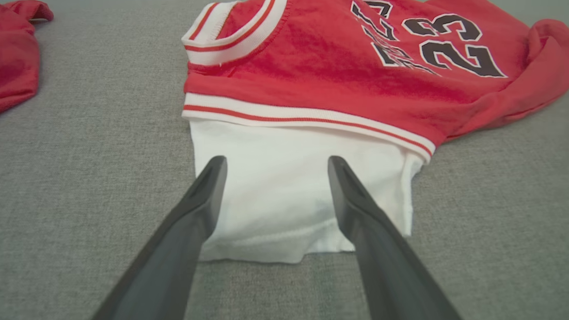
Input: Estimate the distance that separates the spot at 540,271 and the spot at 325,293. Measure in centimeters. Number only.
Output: 12.3
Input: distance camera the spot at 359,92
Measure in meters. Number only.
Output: 0.190
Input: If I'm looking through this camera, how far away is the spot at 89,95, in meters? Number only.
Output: 0.174
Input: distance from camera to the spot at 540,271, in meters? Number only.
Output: 0.139
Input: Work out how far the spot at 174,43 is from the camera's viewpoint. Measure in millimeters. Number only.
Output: 227
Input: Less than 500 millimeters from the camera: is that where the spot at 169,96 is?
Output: yep
